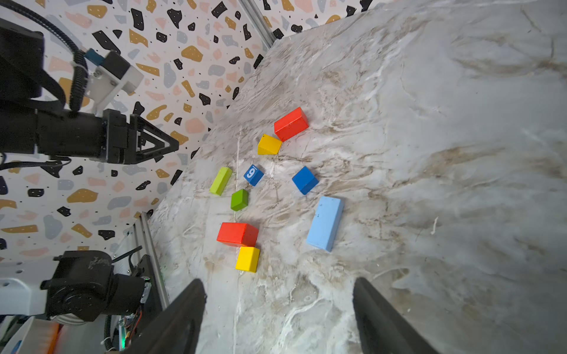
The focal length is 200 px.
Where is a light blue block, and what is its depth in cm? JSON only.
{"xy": [329, 209], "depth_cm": 24.8}
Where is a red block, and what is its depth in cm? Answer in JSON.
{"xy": [292, 124], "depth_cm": 36.6}
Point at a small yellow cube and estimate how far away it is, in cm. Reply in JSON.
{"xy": [247, 263], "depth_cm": 28.3}
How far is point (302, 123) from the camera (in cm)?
36.6
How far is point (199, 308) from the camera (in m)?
0.088
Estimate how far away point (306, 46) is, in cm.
54.6
